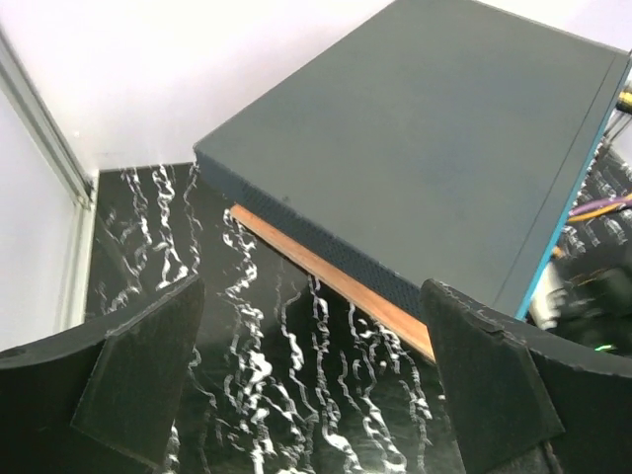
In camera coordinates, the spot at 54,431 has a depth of seven centimetres.
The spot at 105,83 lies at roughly fifty-eight centimetres from the camera.
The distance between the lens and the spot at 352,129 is thirty-five centimetres.
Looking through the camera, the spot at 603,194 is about eighty centimetres away.
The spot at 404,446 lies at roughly forty-nine centimetres from the camera.
